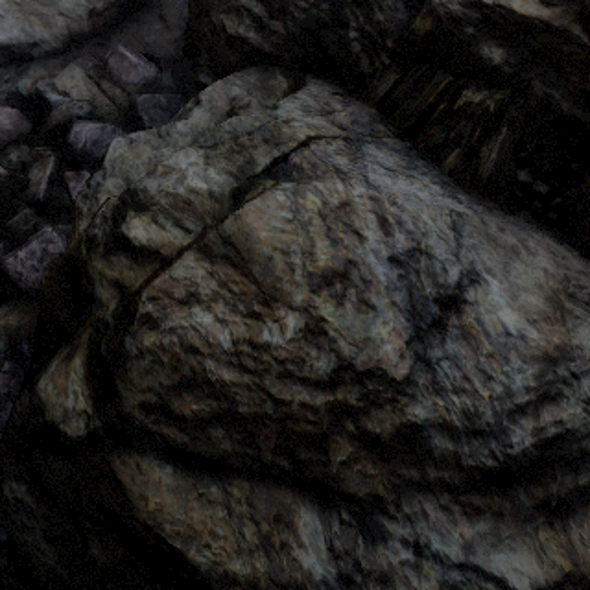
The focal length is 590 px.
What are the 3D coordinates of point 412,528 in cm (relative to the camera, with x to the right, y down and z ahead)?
(53, 107, 314)

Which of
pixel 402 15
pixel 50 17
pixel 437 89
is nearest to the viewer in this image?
pixel 437 89

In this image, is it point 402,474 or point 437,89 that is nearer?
point 402,474

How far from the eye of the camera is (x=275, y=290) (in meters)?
3.08

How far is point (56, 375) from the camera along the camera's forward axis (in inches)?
125

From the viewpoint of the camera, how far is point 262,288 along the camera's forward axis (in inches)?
121

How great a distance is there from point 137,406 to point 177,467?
344 mm

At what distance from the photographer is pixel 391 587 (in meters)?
3.10

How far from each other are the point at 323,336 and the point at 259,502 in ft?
2.75

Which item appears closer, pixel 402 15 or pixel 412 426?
pixel 412 426

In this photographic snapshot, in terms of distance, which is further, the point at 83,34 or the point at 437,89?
the point at 83,34

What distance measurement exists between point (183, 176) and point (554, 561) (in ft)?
9.08

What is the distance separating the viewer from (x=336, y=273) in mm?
3100

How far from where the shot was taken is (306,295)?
3.03m

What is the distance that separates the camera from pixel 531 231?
13.1 feet

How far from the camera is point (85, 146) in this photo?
5.44 m

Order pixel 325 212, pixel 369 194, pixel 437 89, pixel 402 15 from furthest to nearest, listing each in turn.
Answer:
pixel 402 15, pixel 437 89, pixel 369 194, pixel 325 212

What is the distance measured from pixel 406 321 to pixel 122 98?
14.6 ft

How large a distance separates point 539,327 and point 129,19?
20.2 ft

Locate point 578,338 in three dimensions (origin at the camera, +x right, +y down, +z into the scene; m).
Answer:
(1.51, 0.19, 3.48)

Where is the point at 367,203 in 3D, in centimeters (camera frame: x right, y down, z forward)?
(41, -55, 345)

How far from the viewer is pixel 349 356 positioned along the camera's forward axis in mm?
3054

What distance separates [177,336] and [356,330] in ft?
2.92
